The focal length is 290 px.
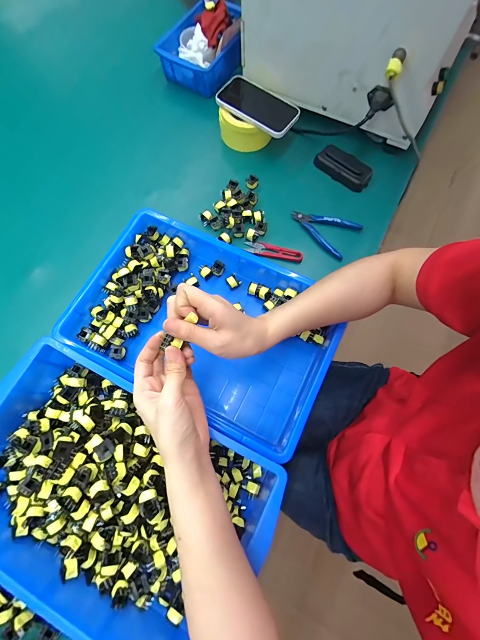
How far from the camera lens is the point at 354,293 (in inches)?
13.79

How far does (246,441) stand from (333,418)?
0.217 metres

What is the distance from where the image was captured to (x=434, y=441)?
0.889ft

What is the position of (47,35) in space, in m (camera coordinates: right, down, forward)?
(-0.471, -0.697, 0.706)

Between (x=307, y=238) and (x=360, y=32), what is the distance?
11.25 inches

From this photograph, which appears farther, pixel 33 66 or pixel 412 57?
pixel 33 66

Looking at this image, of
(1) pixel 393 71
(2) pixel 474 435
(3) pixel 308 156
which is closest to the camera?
(2) pixel 474 435

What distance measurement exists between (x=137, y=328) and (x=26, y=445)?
0.199 metres

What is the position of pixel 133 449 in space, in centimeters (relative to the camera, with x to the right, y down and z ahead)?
(-12.7, 15.5, 34.5)

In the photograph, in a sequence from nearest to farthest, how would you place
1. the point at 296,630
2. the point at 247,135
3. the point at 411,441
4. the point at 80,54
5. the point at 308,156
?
the point at 411,441 → the point at 247,135 → the point at 308,156 → the point at 80,54 → the point at 296,630

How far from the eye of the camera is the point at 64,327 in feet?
1.360

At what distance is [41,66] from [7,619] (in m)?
1.102

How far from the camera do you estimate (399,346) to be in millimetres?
642

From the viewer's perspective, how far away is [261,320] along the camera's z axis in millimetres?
338

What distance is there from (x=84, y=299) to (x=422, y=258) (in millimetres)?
466

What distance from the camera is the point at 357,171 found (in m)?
0.521

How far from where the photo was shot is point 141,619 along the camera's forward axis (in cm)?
32.4

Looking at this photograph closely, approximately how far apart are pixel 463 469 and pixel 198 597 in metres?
0.244

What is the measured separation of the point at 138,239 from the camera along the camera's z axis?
1.519 ft

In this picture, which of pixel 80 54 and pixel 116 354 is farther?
pixel 80 54

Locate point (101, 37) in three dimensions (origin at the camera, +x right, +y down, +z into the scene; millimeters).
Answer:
(-333, -681, 695)

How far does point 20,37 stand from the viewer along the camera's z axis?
709mm
